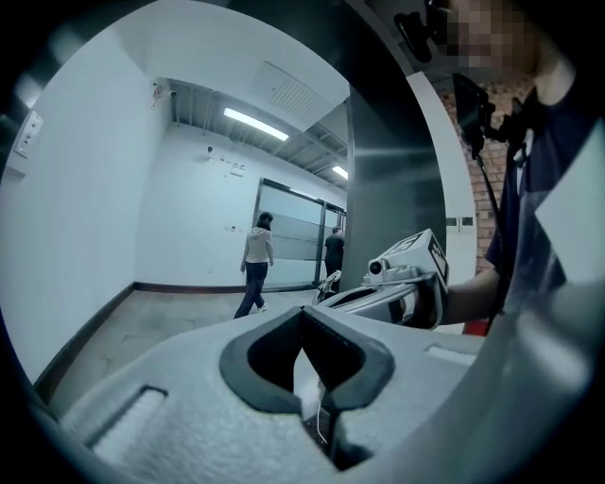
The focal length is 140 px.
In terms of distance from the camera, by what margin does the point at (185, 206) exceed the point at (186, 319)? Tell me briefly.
That's about 0.72 m.
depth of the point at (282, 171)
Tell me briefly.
Approximately 3.31 m.
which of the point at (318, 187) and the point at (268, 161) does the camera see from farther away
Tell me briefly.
The point at (318, 187) is more distant.
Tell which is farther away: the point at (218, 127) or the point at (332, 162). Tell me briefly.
The point at (332, 162), I'd say.
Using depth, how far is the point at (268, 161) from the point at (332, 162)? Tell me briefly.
I get 1.52 m.
